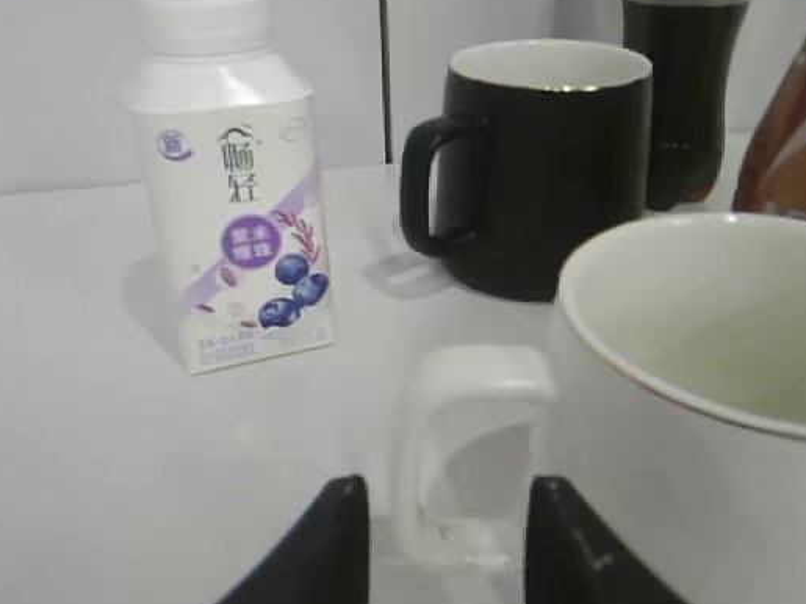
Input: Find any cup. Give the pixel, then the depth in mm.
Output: (742, 431), 115 millimeters
